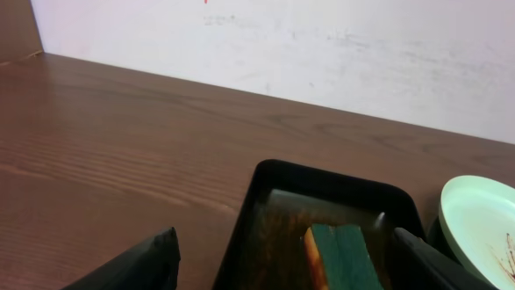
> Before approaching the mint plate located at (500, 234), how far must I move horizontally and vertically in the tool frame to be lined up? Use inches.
right: 10.1, down: 6.7
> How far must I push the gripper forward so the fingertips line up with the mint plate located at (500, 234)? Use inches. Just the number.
7.1
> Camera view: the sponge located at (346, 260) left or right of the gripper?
right
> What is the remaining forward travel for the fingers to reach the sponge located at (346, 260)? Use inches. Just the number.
4.3
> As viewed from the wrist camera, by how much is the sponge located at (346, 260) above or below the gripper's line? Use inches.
down: 5.2
